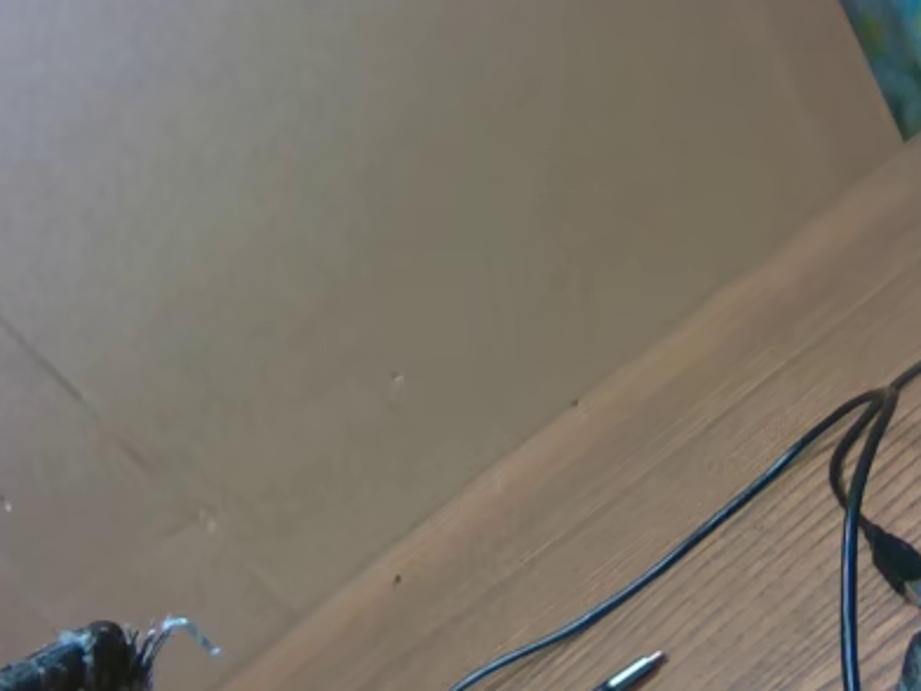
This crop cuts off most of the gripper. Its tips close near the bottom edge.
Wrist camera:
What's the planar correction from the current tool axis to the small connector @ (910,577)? The in-plane displacement from the gripper axis to the small connector @ (910,577) amounts to 5.9 in right and 4.8 in down.
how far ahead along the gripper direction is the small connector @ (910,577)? In the gripper's forward direction, the gap from the tips to the small connector @ (910,577) measures 6.7 in.
